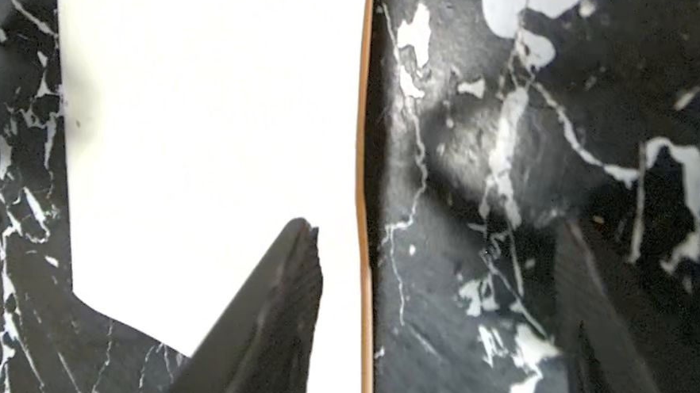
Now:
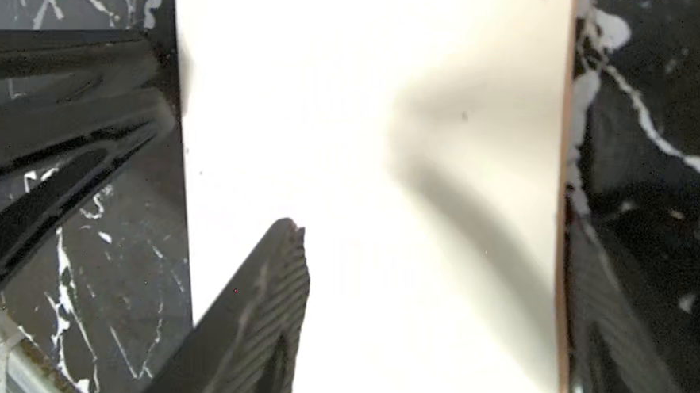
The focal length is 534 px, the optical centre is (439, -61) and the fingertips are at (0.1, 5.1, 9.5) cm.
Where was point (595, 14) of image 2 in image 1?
[523, 35]
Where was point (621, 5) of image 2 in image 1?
[546, 26]
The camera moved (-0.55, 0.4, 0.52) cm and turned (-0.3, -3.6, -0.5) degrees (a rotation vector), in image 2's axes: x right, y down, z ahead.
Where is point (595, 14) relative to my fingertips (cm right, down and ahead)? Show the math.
Match in image 1: (523, 35)
Lens distortion: small
Corrected for the turn = (523, 35) rotated by (0.3, 3.6, 0.5) degrees = (557, 34)
Parallax in x = 557 − 595 = -38 px
Pixels from centre = 557 − 439 = 118 px
Depth = (focal length × move right − pixels from centre × move ahead) / parallax = (534 × (-0.55) − 118 × 0.52) / (-38) = (-293.7 − 61.36) / (-38) = -355.06 / (-38) = 9.3 cm
Right of the camera = (x − centre x) × depth / focal length = (595 − 439) × 9.3 / 534 = 2.7 cm
Down from the camera = (y − centre y) × depth / focal length = (14 − (-61)) × 9.3 / 534 = 1.3 cm
From the fingertips = (right, down, depth) − fingertips = (2.7, 1.3, 9.3) − (0.1, 5.1, 9.5) = (2.6, -3.8, -0.2) cm
Between the fingers? no
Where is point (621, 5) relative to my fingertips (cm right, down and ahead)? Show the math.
Match in image 1: (546, 26)
Lens distortion: small
Corrected for the turn = (546, 26) rotated by (0.3, 3.6, 0.5) degrees = (581, 25)
Parallax in x = 581 − 621 = -40 px
Pixels from centre = 581 − 439 = 142 px
Depth = (focal length × move right − pixels from centre × move ahead) / parallax = (534 × (-0.55) − 142 × 0.52) / (-40) = (-293.7 − 73.84) / (-40) = -367.54 / (-40) = 9.2 cm
Right of the camera = (x − centre x) × depth / focal length = (621 − 439) × 9.2 / 534 = 3.1 cm
Down from the camera = (y − centre y) × depth / focal length = (5 − (-61)) × 9.2 / 534 = 1.1 cm
From the fingertips = (right, down, depth) − fingertips = (3.1, 1.1, 9.2) − (0.1, 5.1, 9.5) = (3.0, -4.0, -0.3) cm
Between the fingers? no
